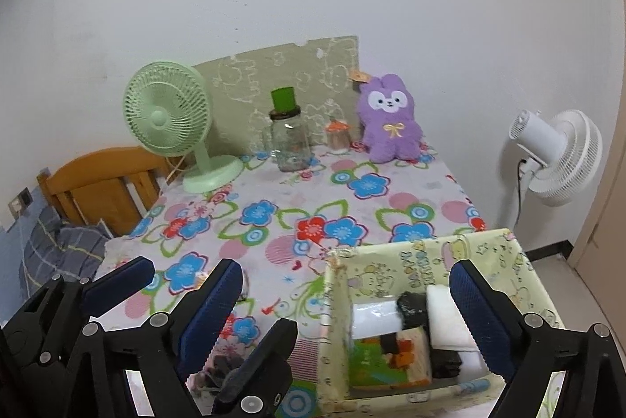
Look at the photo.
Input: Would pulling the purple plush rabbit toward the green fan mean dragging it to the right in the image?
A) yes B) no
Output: B) no
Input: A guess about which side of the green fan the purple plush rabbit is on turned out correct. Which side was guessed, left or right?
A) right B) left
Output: A) right
